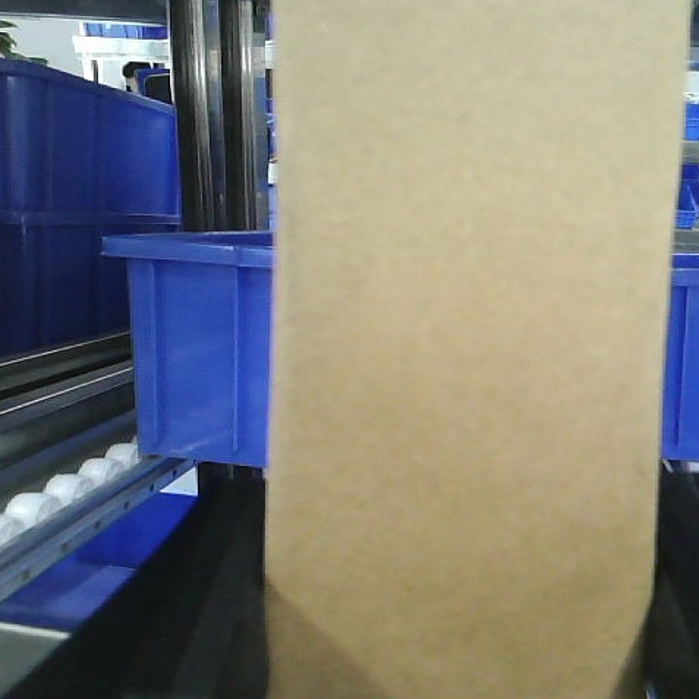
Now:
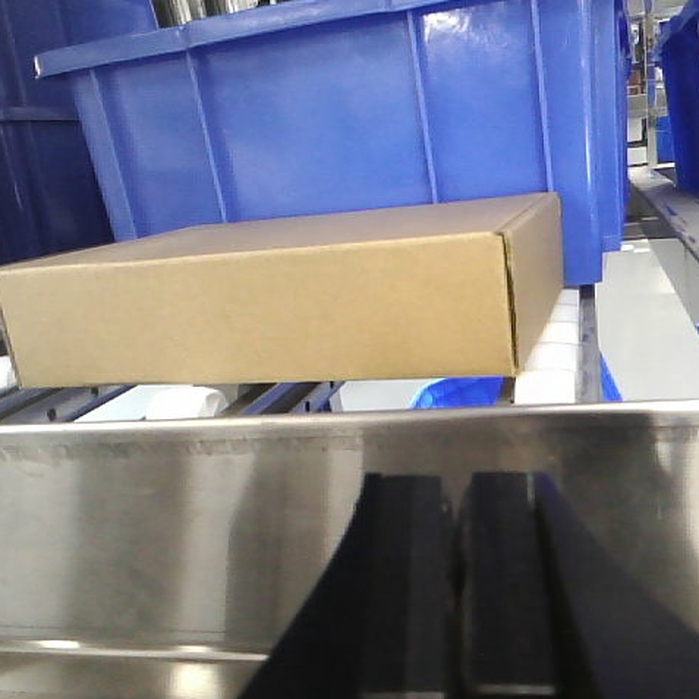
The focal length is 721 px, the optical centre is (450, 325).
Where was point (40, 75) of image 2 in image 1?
[102, 248]
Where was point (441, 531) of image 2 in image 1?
on the gripper
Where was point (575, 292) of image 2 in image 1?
hidden
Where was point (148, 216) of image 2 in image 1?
[168, 376]
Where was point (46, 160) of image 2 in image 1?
[56, 260]
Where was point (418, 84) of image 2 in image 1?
hidden
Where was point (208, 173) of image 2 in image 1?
[229, 355]
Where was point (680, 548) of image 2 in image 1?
out of view
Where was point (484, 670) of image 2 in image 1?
on the gripper
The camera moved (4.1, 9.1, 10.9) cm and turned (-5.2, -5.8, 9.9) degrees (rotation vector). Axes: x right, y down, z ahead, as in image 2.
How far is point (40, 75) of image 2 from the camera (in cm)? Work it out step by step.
Same point in image 1: (102, 248)
Lens distortion: small
With the camera's turn undone = (102, 248) rotated by (5.2, 5.8, -9.9) degrees = (172, 239)
Shift in y = 239 - 75 = 164 px
Pixels from centre = 239 - 325 = -86 px
Depth = (focal length * move down - pixels from centre * move ahead) / shift = (721 * 9.1 - (-86) * 10.9) / 164 = (6561.1 - (-937.4)) / 164 = 7498.5 / 164 = 45.7 cm
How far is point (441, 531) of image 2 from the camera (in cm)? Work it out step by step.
Same point in image 1: it moves with the camera, so can't triangulate
Estimated depth ~ 9.6 cm
